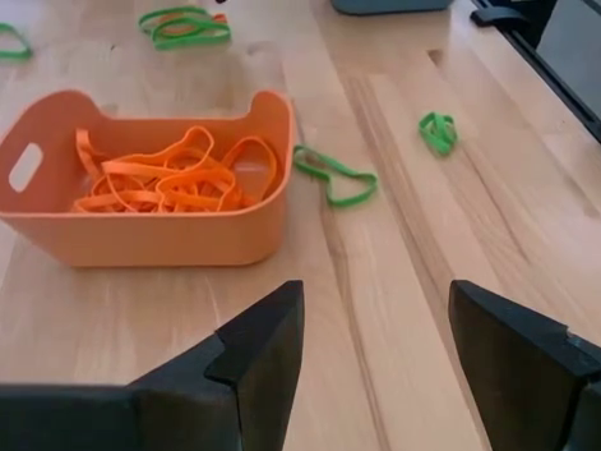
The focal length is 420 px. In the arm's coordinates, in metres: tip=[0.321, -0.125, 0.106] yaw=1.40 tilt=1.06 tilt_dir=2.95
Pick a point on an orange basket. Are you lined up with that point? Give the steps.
Orange basket: at (133, 192)
Where the gripper would land if it went straight down: (350, 429)
Error right in the picture ≈ -0.128 m
Error up in the picture ≈ 0.119 m
Picture right, in the arm's axes = (cos(yaw), sin(yaw)) = (cos(1.40), sin(1.40)) = (0.170, 0.985)
Picture up, in the arm's axes = (-sin(yaw), cos(yaw)) = (-0.985, 0.170)
Move = error right × picture right + error up × picture up = -0.128 × (0.170, 0.985) + 0.119 × (-0.985, 0.170) = (-0.139, -0.106) m
New position = tip + move = (0.321, -0.125) + (-0.139, -0.106) = (0.182, -0.231) m
Length of the move = √((-0.139)² + (-0.106)²) = 0.175 m
Lined up (within 0.02 m)? 0.175 ≥ 0.02, so no
